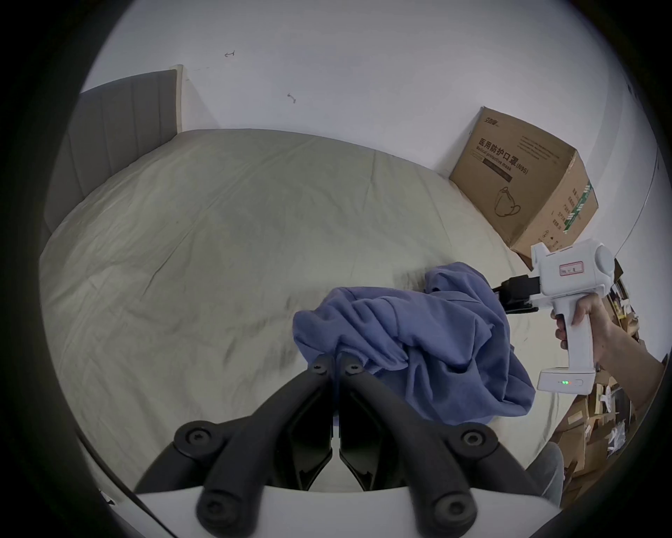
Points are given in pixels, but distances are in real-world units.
Query: How far is the spot at (415, 189) located from the spot at (376, 234)?
Result: 355 mm or so.
Query: So how far away from us is the spot at (195, 415) in this picture?
Result: It's about 119 mm away.
Query: Estimate, in the real 3D scene, the distance from the spot at (212, 356) to the spot at (210, 366).
Result: I get 11 mm.
Query: Distance between the spot at (415, 169) and the spot at (195, 415) please
Result: I'd say 1017 mm.
Query: How far away from the viewer does the spot at (376, 234) sit?
Result: The spot at (376, 234) sits about 356 mm away.
